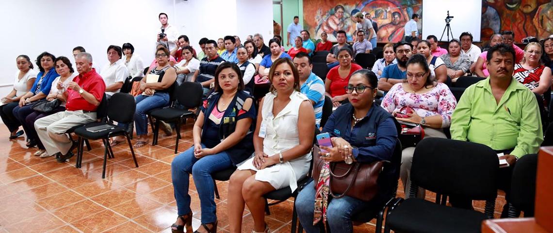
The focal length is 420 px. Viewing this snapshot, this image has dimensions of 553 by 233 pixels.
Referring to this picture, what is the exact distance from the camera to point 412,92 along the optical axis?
3.35 metres

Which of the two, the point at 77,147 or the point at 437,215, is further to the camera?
the point at 77,147

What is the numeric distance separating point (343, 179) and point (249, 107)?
107cm

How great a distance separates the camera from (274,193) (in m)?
2.53

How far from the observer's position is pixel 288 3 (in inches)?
621

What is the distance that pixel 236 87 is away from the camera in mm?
3193

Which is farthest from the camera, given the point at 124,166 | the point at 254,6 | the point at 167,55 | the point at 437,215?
the point at 254,6

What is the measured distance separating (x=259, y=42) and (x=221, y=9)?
8.39ft

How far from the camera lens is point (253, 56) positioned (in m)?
7.54

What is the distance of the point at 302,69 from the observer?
4.05m

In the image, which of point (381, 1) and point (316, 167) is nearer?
point (316, 167)

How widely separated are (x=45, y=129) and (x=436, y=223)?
14.6 ft

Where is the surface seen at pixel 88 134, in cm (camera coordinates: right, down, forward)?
(-195, 18, 431)

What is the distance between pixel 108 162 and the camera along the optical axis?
4785 mm

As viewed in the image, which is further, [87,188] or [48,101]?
[48,101]

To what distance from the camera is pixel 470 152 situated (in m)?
2.25

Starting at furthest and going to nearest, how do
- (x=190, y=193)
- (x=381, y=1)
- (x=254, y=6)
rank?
(x=381, y=1)
(x=254, y=6)
(x=190, y=193)

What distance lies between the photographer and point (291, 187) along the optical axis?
2566mm

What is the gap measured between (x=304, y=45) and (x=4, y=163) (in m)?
7.13

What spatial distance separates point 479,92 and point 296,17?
419 inches

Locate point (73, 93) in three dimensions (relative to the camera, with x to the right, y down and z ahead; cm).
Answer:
(-232, -26, 475)

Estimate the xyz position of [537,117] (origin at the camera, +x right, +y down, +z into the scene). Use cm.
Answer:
(168, 1, 267)

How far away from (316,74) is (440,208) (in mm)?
4620
